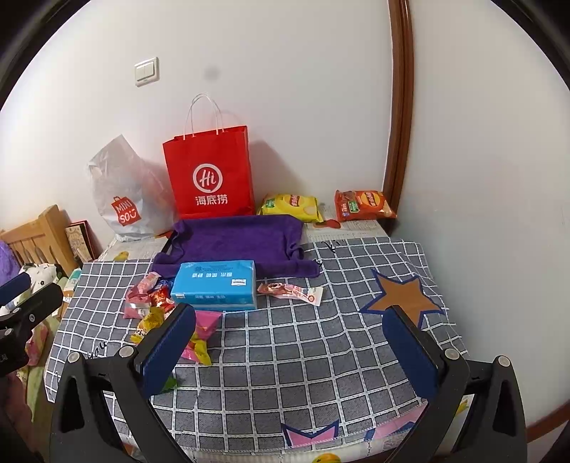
- Which is nearer to us in this shot, pixel 457,293 or pixel 318,228?
1) pixel 457,293
2) pixel 318,228
- 1) pixel 457,293
- Camera-to-pixel 267,402 range?
1) 16 in
2) 4 in
3) 6 in
4) 10 in
- 4) 10 in
- What depth would a depth sensor at the camera report for pixel 136,133?
1) 40 in
2) 20 in
- 2) 20 in
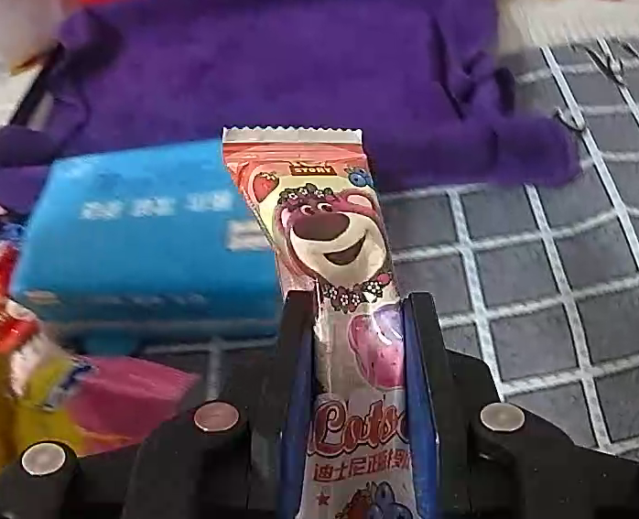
- Which is nearer to us in this shot, pixel 115,5 or pixel 460,343?
1) pixel 115,5
2) pixel 460,343
- 2) pixel 460,343
- Camera-to-pixel 369,56 range?
1) 8 in
2) 27 in
3) 51 in
4) 14 in
- 4) 14 in
- What depth would a depth sensor at the camera report for pixel 154,485?
1) 3 in
2) 6 in
- 1) 3 in
